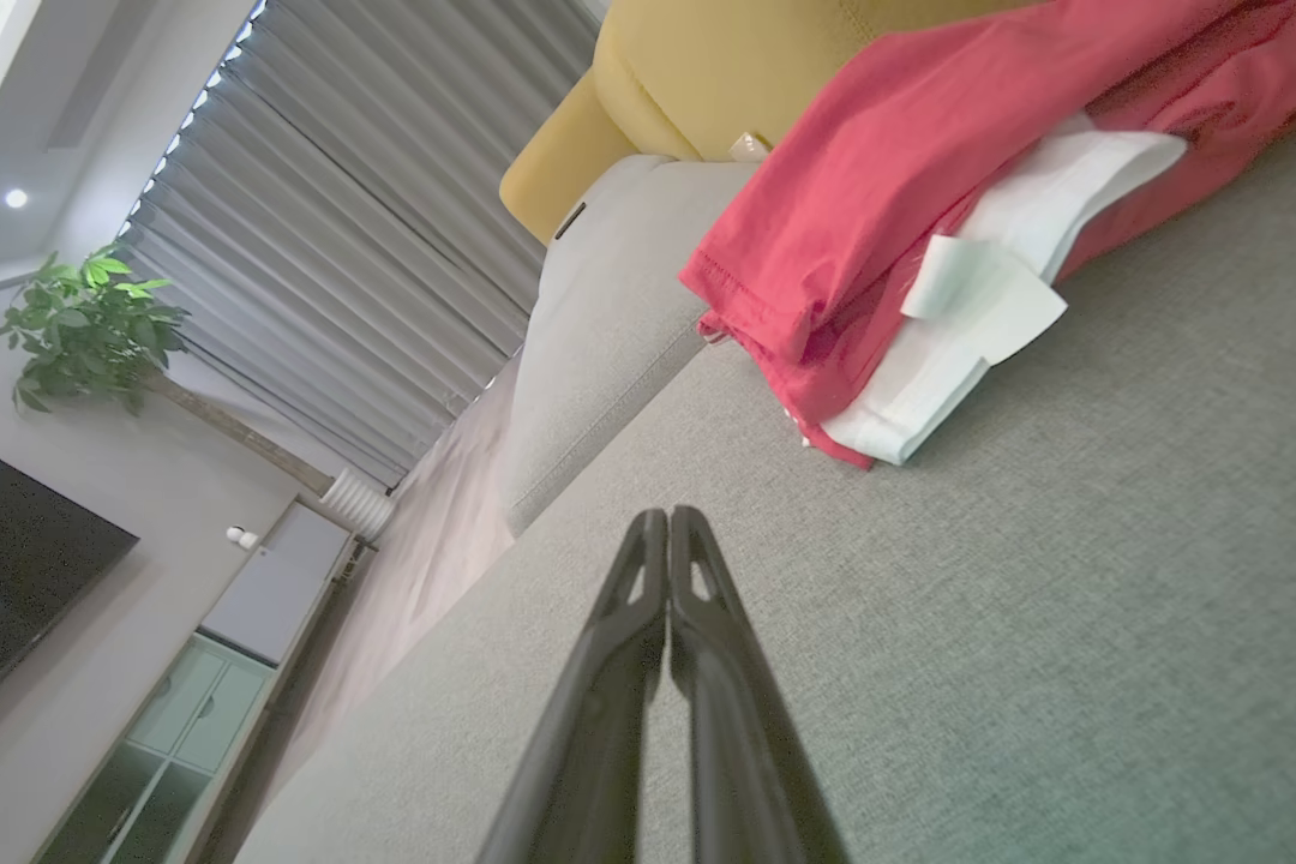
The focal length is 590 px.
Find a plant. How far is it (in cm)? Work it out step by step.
Position in the image: (91, 324)
Edge pixels: (34, 409), (136, 277)
Size in the image = sqrt((136 - 34)^2 + (409 - 277)^2) = 167 px
Physical size: about 77.5 cm
Distance = focal length * physical size / size in the image = 590 * 77.5 / 167 = 273.8 cm
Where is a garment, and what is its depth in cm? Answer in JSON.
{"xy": [913, 205], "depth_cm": 19.0}
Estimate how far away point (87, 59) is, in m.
2.51
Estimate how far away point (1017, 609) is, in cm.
15.1
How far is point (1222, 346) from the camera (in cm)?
15.2
